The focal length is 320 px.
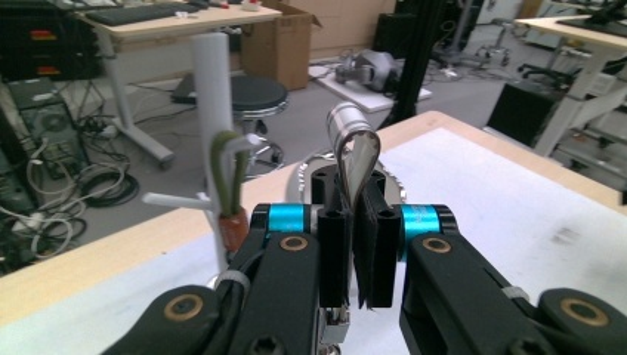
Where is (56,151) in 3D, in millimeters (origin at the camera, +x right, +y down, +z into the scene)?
(-1062, -107, 1316)

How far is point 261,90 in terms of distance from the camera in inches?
48.34

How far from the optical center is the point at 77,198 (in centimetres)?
127.9

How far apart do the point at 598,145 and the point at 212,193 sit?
268.5 cm

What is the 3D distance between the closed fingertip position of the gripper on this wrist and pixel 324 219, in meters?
0.033

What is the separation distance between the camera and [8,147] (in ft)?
3.729

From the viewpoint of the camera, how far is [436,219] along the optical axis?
0.273 ft

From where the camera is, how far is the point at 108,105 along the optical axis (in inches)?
75.49

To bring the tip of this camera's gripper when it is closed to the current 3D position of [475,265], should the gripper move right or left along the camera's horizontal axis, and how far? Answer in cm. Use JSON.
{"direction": "right", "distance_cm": 2.3}

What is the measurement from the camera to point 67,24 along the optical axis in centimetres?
202.5

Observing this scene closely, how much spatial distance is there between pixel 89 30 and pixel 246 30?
1.025 metres

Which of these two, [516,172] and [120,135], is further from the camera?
[120,135]

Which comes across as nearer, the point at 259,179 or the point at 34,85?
the point at 259,179

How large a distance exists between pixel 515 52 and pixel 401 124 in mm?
4129

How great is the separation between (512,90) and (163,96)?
2197mm

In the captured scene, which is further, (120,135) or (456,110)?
(456,110)

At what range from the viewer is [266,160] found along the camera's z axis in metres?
1.586

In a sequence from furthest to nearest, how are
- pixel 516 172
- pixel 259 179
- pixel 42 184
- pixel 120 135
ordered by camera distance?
pixel 120 135, pixel 42 184, pixel 516 172, pixel 259 179

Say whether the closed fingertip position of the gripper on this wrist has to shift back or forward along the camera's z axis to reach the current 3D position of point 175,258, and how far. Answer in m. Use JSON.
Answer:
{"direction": "forward", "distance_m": 0.251}

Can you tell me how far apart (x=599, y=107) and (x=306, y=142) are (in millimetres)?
1725

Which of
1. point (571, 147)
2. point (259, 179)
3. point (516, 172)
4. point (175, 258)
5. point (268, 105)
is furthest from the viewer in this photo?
point (571, 147)

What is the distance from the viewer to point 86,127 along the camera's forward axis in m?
1.665

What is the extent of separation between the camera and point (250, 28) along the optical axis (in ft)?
7.590

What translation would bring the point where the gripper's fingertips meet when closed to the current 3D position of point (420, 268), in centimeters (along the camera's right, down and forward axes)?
(1.2, 1.1, -4.8)

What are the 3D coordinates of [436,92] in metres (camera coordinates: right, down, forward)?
(1.023, -0.707, 2.663)

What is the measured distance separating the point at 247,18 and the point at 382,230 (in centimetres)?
156.0

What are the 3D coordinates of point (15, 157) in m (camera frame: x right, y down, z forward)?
(-1.088, -0.073, 1.162)
